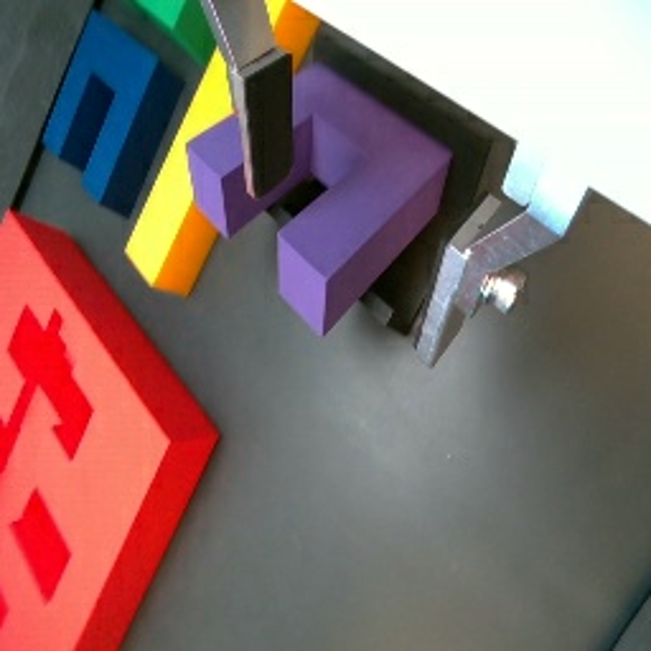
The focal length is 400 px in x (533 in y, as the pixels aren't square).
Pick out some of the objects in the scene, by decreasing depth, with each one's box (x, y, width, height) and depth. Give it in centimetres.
- blue u-shaped block: [43, 13, 140, 203]; 32.6 cm
- yellow rectangular block: [127, 0, 191, 295]; 27.8 cm
- red shape puzzle board: [0, 214, 219, 437]; 26.4 cm

